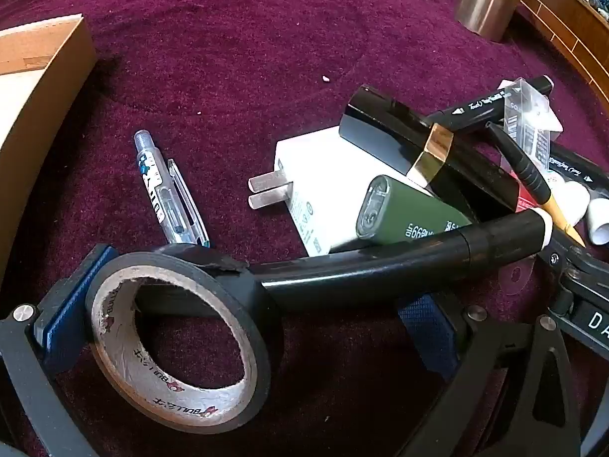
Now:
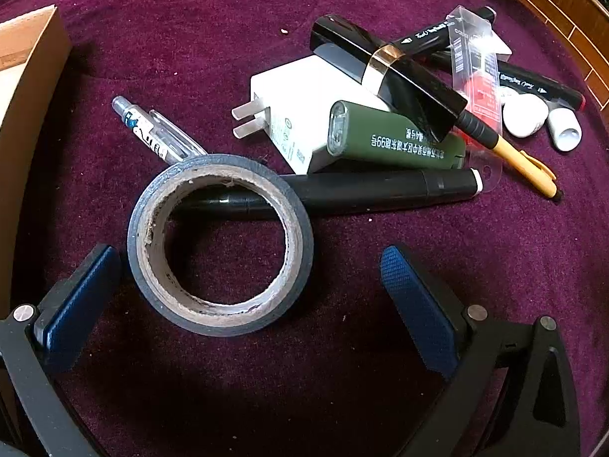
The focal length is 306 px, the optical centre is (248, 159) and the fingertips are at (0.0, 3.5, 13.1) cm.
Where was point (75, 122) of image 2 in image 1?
[84, 150]
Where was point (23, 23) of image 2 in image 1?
[48, 28]
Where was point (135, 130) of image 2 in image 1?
[144, 177]
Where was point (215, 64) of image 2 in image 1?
[244, 109]
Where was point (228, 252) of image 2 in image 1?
[219, 332]
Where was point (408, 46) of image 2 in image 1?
[460, 118]
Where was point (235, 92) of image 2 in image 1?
[259, 147]
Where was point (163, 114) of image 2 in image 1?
[177, 161]
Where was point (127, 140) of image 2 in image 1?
[134, 183]
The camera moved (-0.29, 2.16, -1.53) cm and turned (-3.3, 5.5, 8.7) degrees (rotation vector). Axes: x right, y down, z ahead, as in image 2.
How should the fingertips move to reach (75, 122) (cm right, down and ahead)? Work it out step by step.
Same point in image 1: (84, 150)
Lens distortion: too large to triangulate
Depth ≈ 14.8 cm
Right of the camera ≈ -9.5 cm
Down from the camera ≈ -2.0 cm
Offset = (right, down, depth) − fingertips = (-9.5, -2.0, 14.8) − (0.0, 3.5, 13.1) = (-9.5, -5.5, 1.7) cm
Between the fingers? no
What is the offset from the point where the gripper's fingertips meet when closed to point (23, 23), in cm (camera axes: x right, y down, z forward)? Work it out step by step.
Same point in image 1: (48, 28)
Lens distortion: too large to triangulate
Depth ≈ 15.6 cm
Right of the camera ≈ -15.9 cm
Down from the camera ≈ -9.7 cm
Offset = (right, down, depth) − fingertips = (-15.9, -9.7, 15.6) − (0.0, 3.5, 13.1) = (-15.9, -13.2, 2.5) cm
Between the fingers? no
